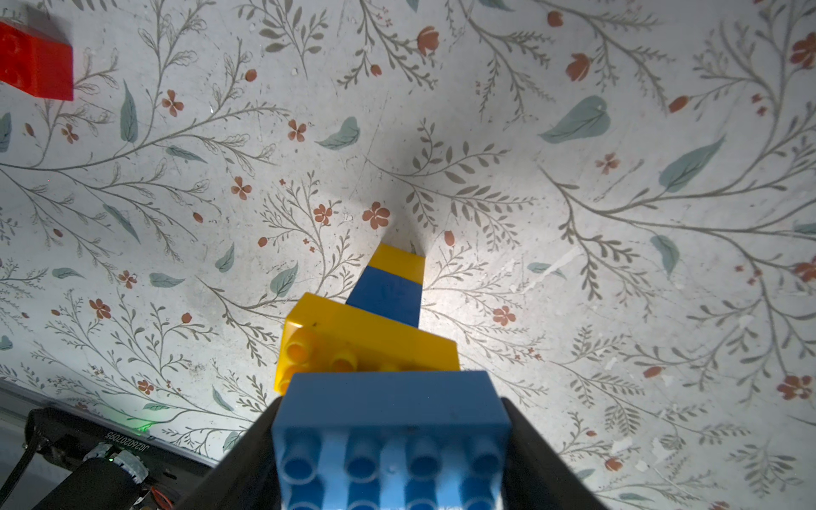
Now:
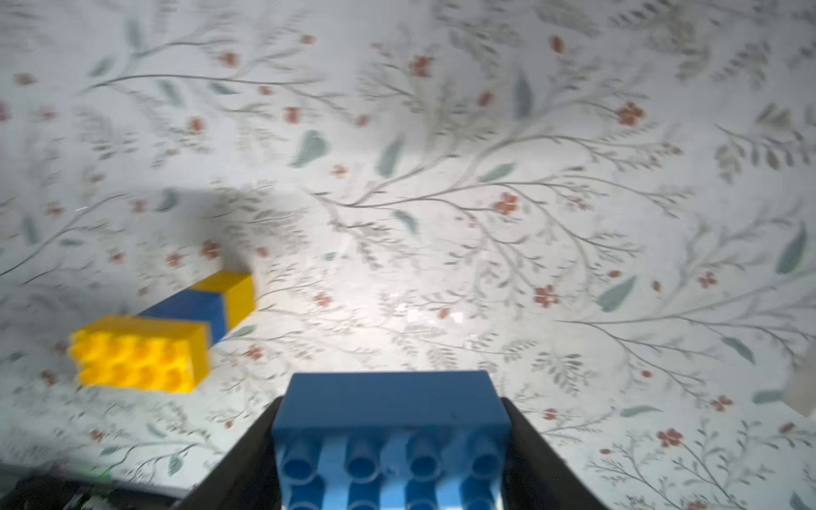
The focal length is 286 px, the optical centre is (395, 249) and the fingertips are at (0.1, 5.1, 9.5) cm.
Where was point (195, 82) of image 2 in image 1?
out of view
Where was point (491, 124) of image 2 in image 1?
out of view
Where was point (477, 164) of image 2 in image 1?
[802, 207]
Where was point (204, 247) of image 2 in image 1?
[370, 210]
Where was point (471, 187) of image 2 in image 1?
[778, 234]
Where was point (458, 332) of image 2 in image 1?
[659, 397]
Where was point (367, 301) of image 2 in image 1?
[561, 332]
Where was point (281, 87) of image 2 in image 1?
[581, 21]
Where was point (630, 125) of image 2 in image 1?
out of view
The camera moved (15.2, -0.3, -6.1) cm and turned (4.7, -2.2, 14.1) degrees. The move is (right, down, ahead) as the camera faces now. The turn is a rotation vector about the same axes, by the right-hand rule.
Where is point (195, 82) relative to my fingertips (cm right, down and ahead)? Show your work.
In image 1: out of view, so can't triangulate
Estimated depth ≈ 21.1 cm
Right of the camera ≈ -14.8 cm
Down from the camera ≈ -11.5 cm
From the fingertips = (right, down, depth) − fingertips = (-14.8, -11.5, 21.1) − (0.1, 5.1, 9.5) = (-14.9, -16.6, 11.6) cm
If I closed now, would that point be between the fingertips? no
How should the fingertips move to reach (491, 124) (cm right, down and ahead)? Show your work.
In image 1: out of view, so can't triangulate
Estimated depth ≈ 19.7 cm
Right of the camera ≈ 6.6 cm
Down from the camera ≈ -8.0 cm
From the fingertips = (right, down, depth) − fingertips = (6.6, -8.0, 19.7) − (0.1, 5.1, 9.5) = (6.5, -13.1, 10.2) cm
If I closed now, would that point be between the fingertips? no
